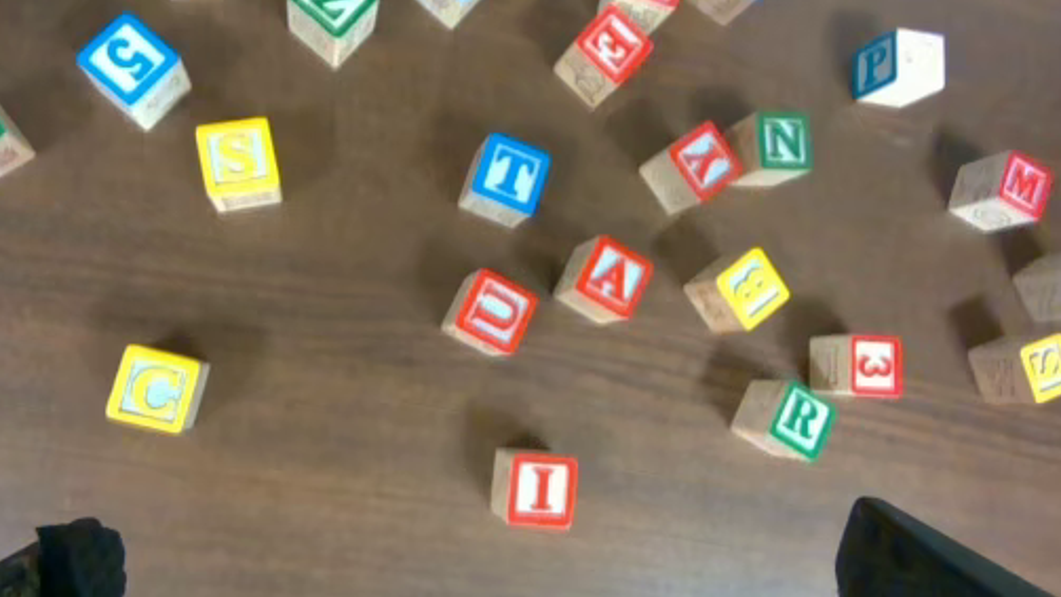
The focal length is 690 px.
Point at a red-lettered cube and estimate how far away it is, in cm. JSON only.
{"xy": [490, 313], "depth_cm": 30.5}
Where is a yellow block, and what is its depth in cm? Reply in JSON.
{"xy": [751, 287], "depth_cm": 33.2}
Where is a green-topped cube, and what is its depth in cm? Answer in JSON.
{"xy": [336, 1], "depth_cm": 30.3}
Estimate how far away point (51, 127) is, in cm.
30.2
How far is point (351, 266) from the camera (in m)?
0.32
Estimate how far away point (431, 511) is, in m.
0.32
